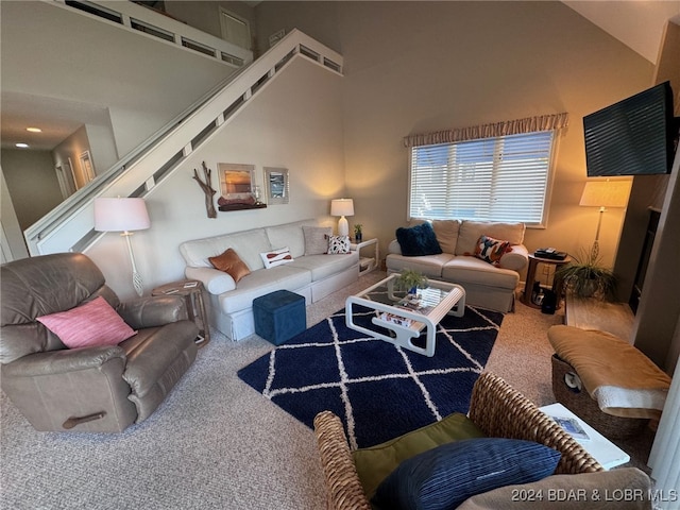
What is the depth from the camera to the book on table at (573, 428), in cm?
115.7
